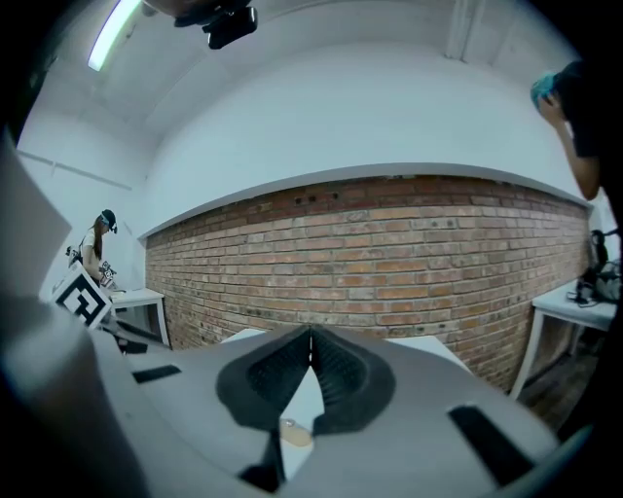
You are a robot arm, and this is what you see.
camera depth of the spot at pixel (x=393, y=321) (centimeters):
56
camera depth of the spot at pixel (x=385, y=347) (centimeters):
7
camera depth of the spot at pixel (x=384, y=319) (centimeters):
57
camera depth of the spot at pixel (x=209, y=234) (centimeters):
91
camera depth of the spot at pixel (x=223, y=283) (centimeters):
83
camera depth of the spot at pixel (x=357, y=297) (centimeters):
61
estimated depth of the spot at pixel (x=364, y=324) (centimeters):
59
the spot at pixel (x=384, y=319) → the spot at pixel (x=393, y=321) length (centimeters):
4
